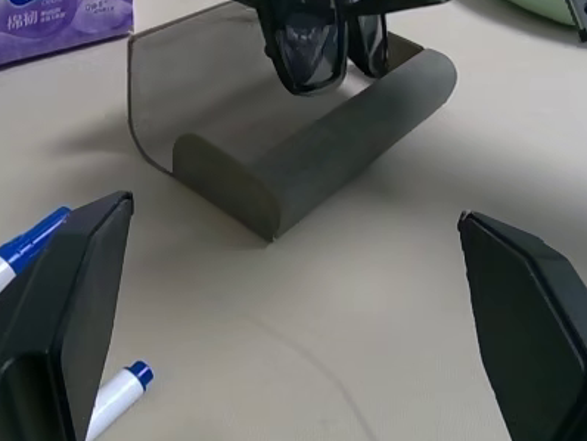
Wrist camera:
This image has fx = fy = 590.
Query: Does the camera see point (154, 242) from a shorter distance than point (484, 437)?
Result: No
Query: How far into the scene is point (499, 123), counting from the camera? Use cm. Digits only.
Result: 32
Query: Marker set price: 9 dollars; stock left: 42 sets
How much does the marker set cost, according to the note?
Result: 9 dollars
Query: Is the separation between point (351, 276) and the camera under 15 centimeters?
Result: No
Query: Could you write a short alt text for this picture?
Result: Dark sunglasses are above an open grey case, seen between two black gripper fingers.
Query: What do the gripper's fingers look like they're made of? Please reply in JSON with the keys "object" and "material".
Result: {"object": "gripper fingers", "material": "black plastic"}
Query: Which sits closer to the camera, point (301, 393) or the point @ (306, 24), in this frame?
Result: point (301, 393)
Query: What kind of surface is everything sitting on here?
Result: A plain, smooth, pale surface that looks like a tabletop.
